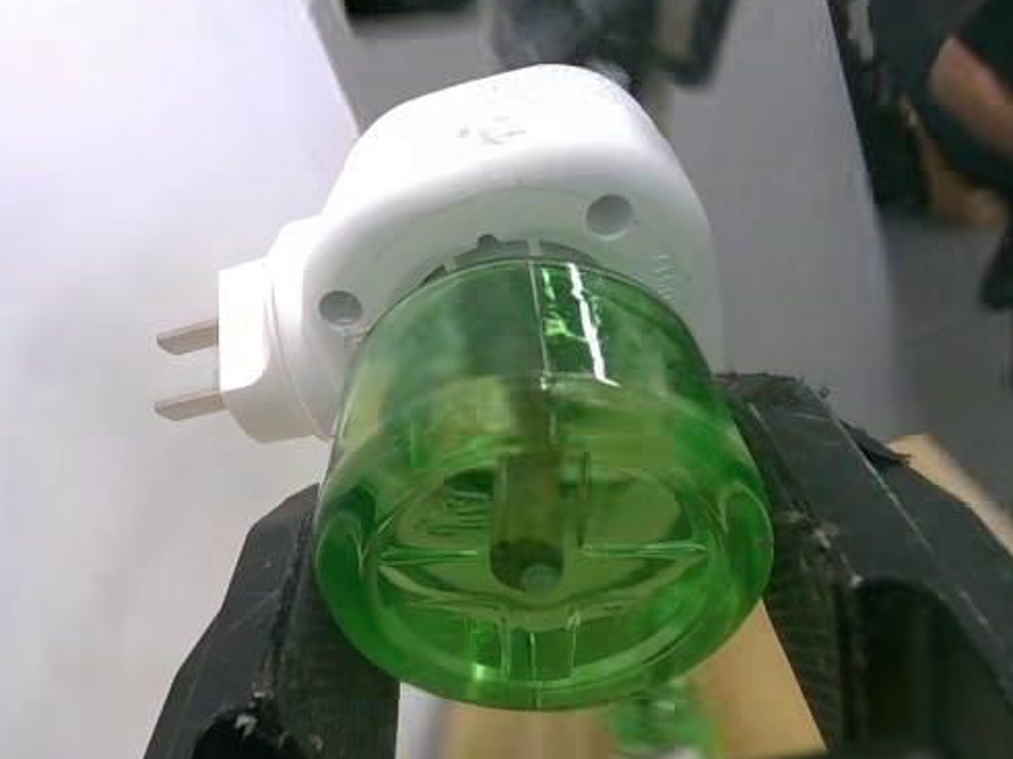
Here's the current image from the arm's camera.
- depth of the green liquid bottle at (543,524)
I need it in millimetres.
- The green liquid bottle at (543,524) sits about 72 mm away.
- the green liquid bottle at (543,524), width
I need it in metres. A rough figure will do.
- That'd be about 0.04 m.
